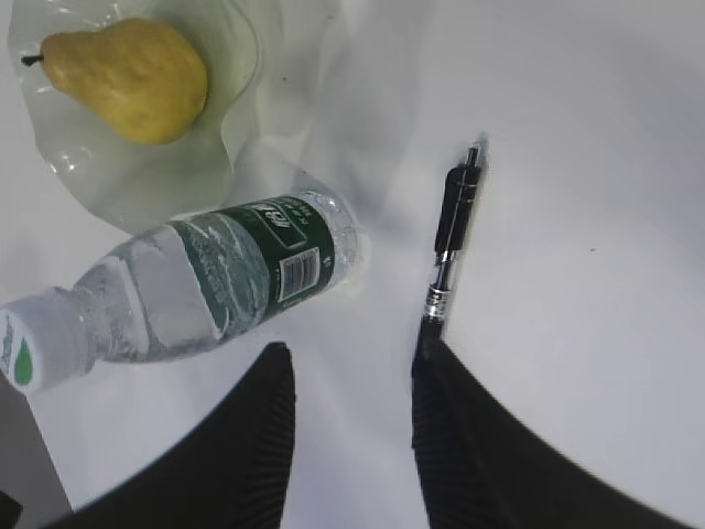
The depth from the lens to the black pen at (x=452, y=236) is 272 mm.
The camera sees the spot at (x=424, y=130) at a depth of 277 mm.
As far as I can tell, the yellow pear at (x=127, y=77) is 303 mm from the camera.
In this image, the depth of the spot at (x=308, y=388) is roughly 368 mm.
